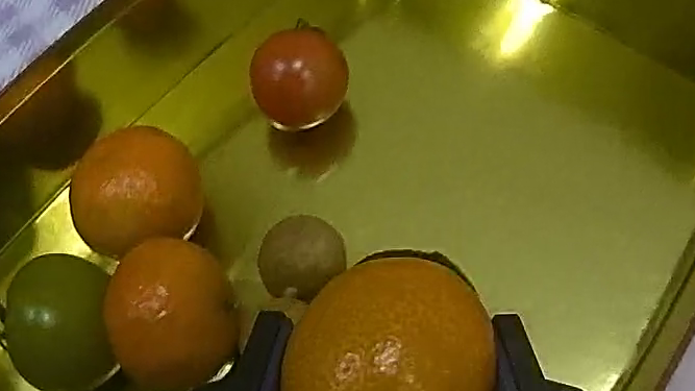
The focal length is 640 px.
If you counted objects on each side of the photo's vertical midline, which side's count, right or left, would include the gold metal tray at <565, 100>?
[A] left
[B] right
B

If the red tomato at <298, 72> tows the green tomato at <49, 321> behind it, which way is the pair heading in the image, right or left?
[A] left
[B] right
B

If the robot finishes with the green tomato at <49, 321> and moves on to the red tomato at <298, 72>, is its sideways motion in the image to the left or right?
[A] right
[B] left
A

